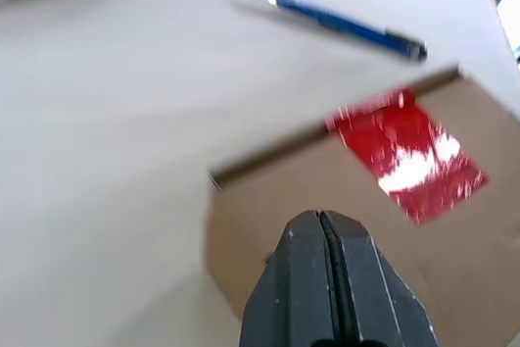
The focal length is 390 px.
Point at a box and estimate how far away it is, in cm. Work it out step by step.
Pixel: (483, 265)
Edge pixels: (286, 140), (516, 332)
Size in pixels = √((516 − 286)² + (332 − 140)²) = 300 px
Actual size ≈ 9.3 cm
Distance from the camera = focal length × actual size ÷ size in pixels = 390 × 9.3 ÷ 300 = 12.1 cm
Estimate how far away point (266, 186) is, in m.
0.120
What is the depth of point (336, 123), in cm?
14.3
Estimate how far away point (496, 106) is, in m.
0.178
